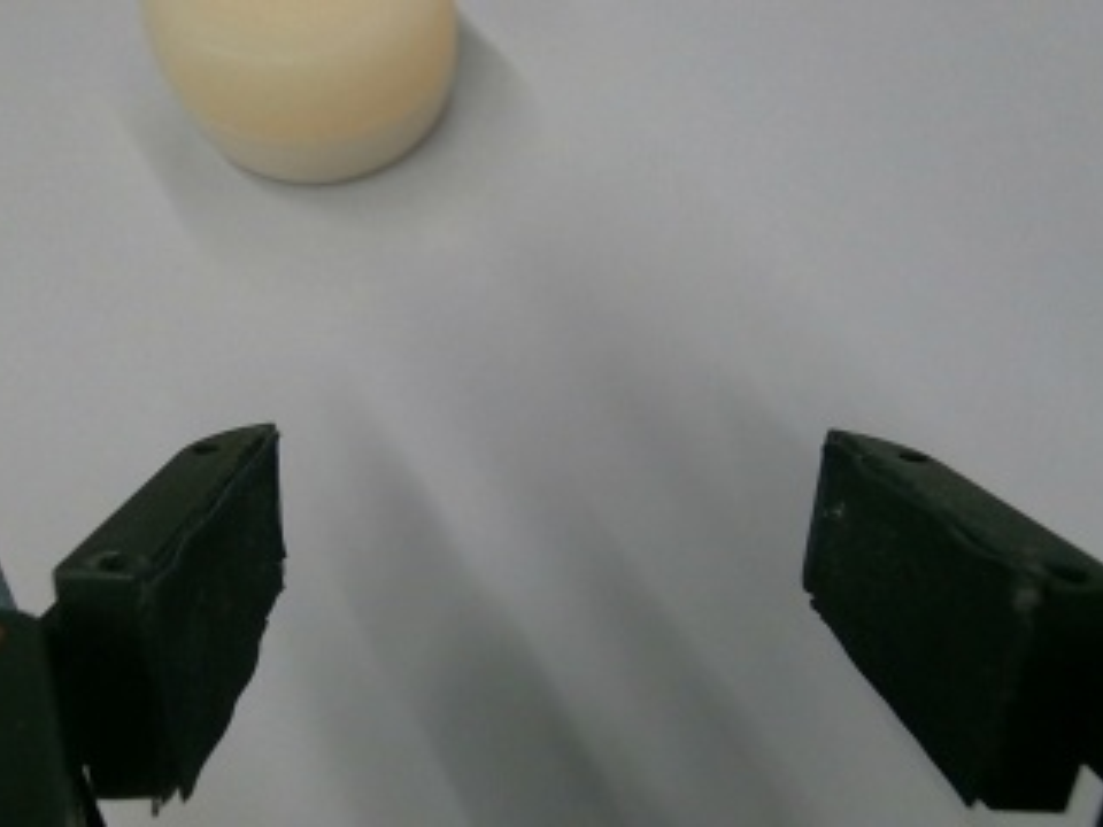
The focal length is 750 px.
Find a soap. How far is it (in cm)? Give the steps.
Position in the image: (308, 77)
Endpoints: (177, 91), (446, 91)
Apparent size = 446 - 177 = 269 px
Real size ~ 5.6 cm
Distance from the camera = focal length * real size / apparent size = 750 * 5.6 / 269 = 15.6 cm
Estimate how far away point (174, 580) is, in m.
0.07
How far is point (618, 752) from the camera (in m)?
0.13
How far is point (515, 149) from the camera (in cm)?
17.7
